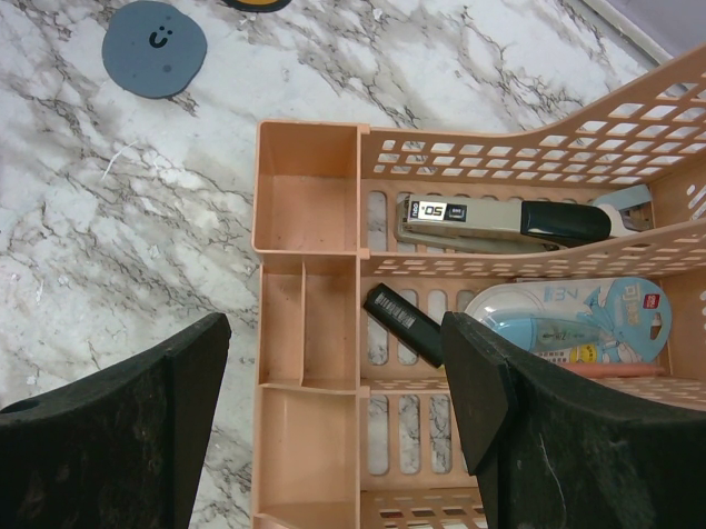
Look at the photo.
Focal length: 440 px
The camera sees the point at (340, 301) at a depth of 333 millimeters.
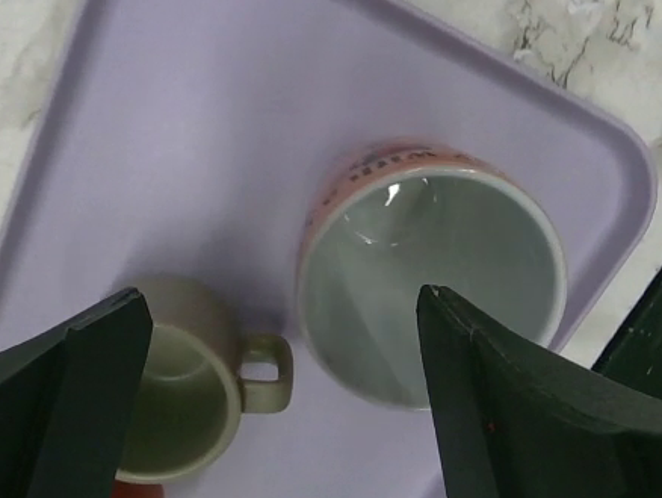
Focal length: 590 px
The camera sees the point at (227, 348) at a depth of 207 millimeters.
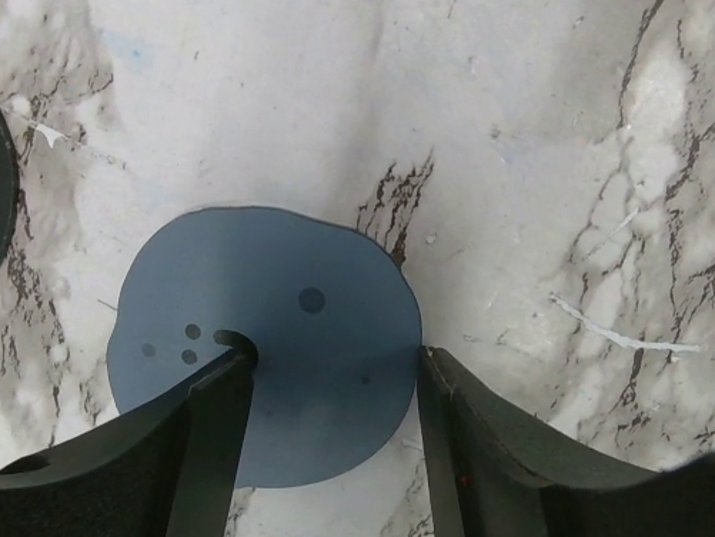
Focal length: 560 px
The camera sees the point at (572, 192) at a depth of 140 millimeters.
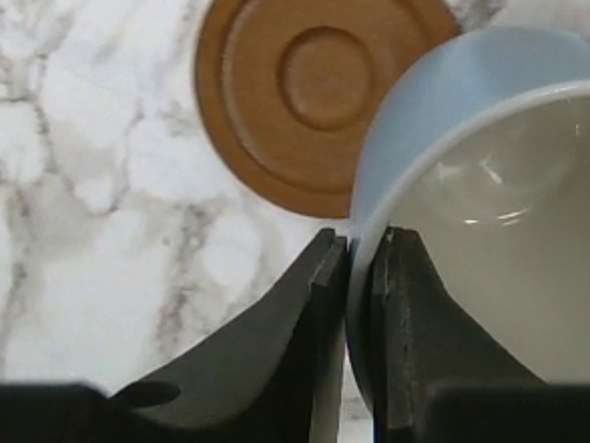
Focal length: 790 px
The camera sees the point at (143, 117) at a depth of 344 millimeters.
